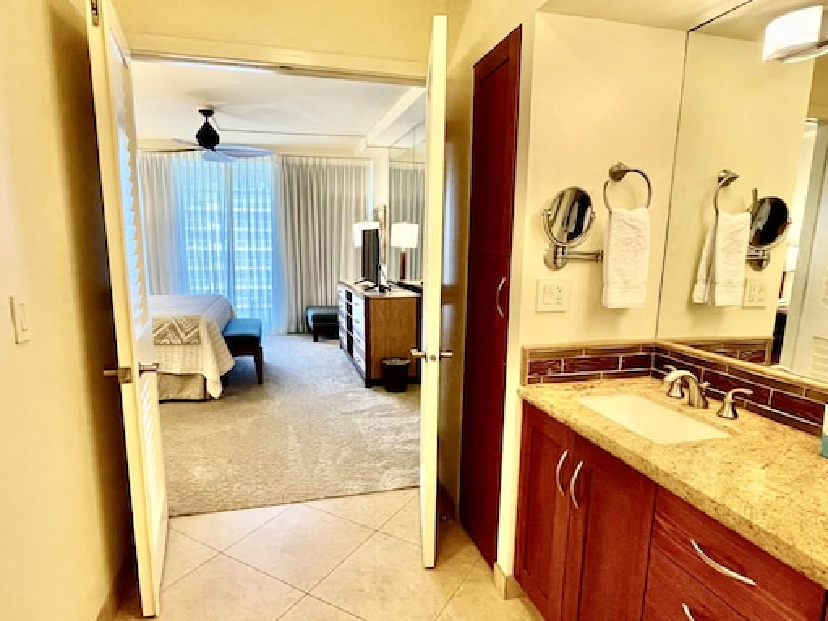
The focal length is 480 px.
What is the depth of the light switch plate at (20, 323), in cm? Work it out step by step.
Opposite edges: (15, 295), (22, 344)
True size: about 12.2 cm
Size in pixels = sqrt((22 - 15)^2 + (344 - 295)^2) = 49 px
Distance = focal length * true size / size in pixels = 480 * 12.2 / 49 = 119.5 cm
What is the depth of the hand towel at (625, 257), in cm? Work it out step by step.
Opposite edges: (626, 208), (624, 309)
True size: about 34.6 cm
Size in pixels = sqrt((626 - 624)^2 + (309 - 208)^2) = 101 px
Distance = focal length * true size / size in pixels = 480 * 34.6 / 101 = 164.4 cm
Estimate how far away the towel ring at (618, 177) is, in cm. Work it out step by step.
Opposite edges: (603, 189), (653, 189)
True size: about 17.4 cm
Size in pixels = 653 - 603 = 50 px
Distance = focal length * true size / size in pixels = 480 * 17.4 / 50 = 167.0 cm
